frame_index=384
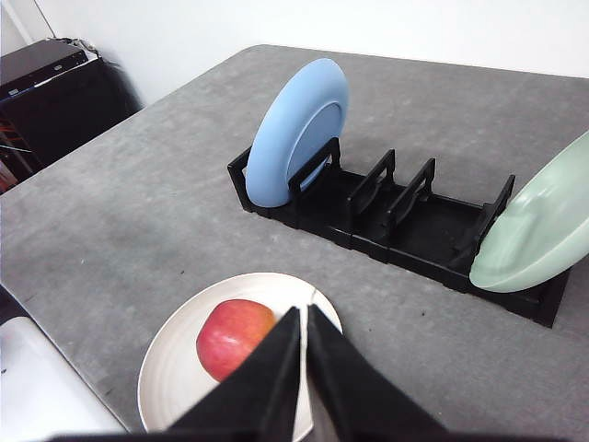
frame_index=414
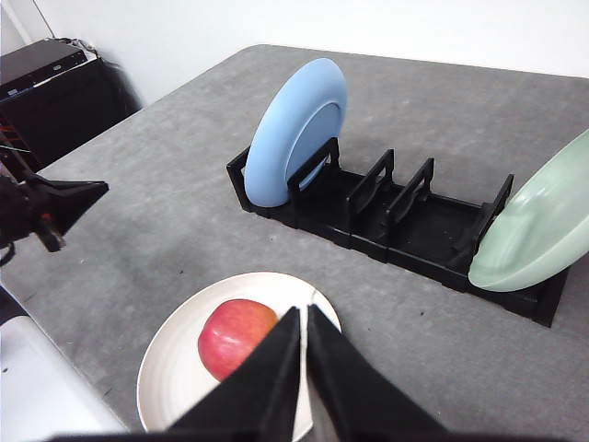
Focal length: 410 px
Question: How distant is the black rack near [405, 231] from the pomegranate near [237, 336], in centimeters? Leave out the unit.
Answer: 23.9

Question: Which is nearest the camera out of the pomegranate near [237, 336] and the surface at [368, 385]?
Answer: surface at [368, 385]

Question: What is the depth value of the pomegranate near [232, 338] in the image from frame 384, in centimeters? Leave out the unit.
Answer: 37.3

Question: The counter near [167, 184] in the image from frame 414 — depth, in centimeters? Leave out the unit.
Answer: 69.1

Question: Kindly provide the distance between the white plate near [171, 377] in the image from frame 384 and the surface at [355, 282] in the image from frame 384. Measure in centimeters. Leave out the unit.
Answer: 21.5

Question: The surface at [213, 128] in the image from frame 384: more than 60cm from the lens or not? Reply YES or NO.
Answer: YES.

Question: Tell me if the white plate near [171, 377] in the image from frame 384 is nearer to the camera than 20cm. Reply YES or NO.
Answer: NO.

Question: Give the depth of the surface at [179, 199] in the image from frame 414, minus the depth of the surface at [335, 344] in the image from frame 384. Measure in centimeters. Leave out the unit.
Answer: 55.5

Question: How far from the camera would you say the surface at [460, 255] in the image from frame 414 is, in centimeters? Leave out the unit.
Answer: 43.2

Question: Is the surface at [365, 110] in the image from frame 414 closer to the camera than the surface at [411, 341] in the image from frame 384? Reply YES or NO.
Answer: NO.

